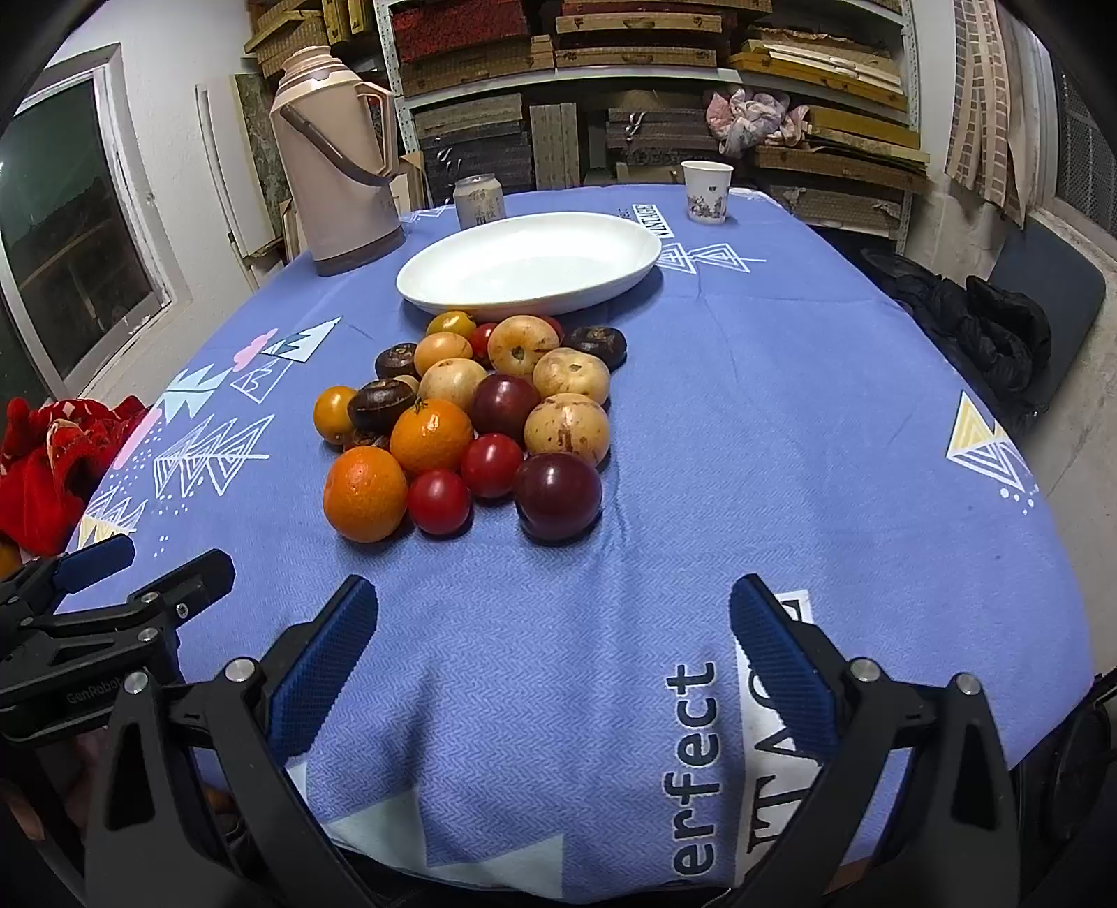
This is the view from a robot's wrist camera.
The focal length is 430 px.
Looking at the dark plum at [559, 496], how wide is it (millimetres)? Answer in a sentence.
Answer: The real-world width of the dark plum at [559, 496] is close to 38 mm.
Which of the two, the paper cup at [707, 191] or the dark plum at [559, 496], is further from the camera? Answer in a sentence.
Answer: Of the paper cup at [707, 191] and the dark plum at [559, 496], the camera is farther from the paper cup.
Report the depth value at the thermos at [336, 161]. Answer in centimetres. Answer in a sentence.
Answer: Measured from the camera, the thermos at [336, 161] is 42.3 cm away.
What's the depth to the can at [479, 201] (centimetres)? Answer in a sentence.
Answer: From the lens, the can at [479, 201] is about 47.4 cm away.
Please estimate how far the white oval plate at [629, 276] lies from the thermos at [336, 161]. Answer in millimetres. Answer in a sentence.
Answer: The segment joining the white oval plate at [629, 276] and the thermos at [336, 161] has a length of 455 mm.
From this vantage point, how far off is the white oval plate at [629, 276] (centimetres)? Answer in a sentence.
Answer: The estimated depth of the white oval plate at [629, 276] from the camera is 30.8 cm.
